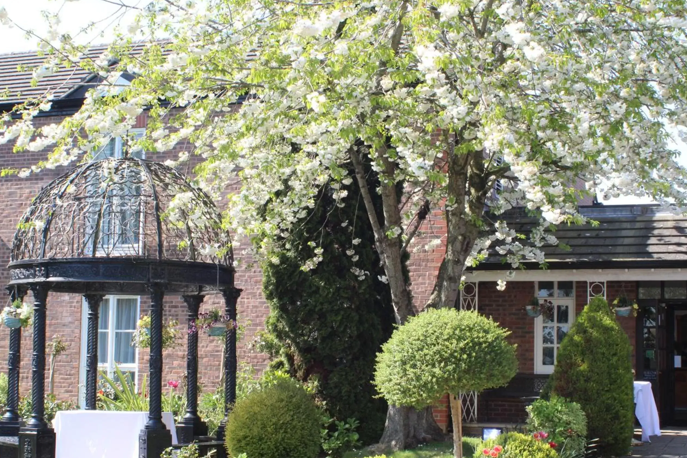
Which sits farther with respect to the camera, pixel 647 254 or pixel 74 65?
pixel 647 254

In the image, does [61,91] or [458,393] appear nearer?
[458,393]

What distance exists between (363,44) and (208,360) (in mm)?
7926

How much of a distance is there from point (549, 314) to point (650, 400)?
2417 mm

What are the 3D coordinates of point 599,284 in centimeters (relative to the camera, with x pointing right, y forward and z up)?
(407, 1461, -88)

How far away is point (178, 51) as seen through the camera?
9.43 m

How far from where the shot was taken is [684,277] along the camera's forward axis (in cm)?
1365

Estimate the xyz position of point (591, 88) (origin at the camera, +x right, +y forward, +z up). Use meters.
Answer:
(2.53, 9.41, 1.43)

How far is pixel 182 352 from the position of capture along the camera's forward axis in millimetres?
15138

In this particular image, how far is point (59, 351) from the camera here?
14.8 metres

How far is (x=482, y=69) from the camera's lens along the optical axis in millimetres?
9824

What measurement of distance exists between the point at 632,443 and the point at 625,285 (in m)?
3.20

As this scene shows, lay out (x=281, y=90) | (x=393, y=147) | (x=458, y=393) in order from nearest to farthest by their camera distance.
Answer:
(x=458, y=393) < (x=281, y=90) < (x=393, y=147)

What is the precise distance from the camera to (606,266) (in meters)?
13.8

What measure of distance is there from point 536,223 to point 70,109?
8182 mm

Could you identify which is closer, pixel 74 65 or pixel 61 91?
pixel 74 65

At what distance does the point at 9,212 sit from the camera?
15864 mm

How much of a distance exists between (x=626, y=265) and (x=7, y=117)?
29.5 ft

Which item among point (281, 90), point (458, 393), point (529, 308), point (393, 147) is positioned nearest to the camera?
point (458, 393)

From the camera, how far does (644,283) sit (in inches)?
591

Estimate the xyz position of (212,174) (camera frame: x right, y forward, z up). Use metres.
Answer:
(-1.70, 11.83, 0.71)

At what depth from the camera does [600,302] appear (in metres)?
11.4

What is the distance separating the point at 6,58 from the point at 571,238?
38.4 ft
